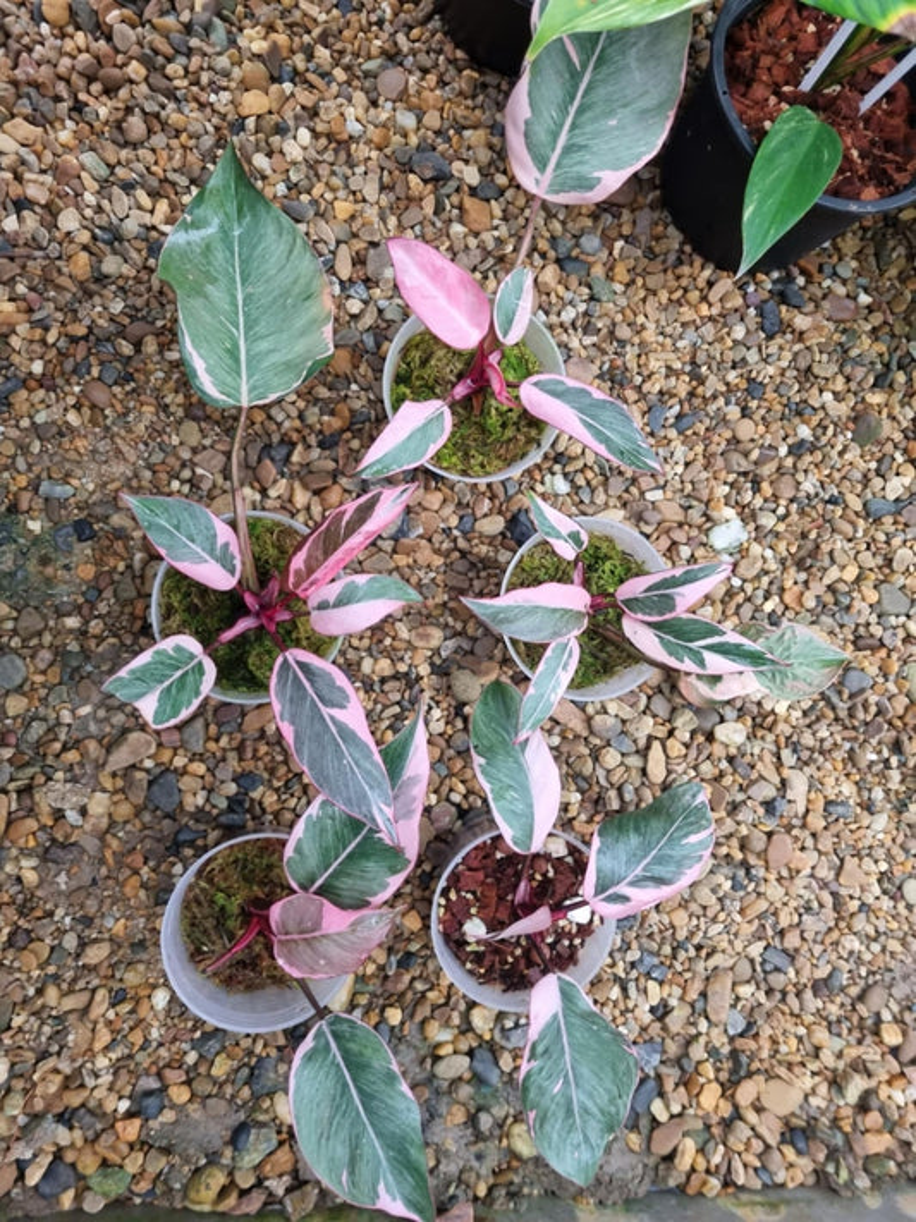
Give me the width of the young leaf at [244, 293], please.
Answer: 78 mm
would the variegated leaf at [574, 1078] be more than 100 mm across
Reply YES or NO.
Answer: NO
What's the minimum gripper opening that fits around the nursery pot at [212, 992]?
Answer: 111 mm
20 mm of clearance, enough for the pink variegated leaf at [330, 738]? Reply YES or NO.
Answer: NO
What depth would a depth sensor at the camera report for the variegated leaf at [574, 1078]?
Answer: 700 mm
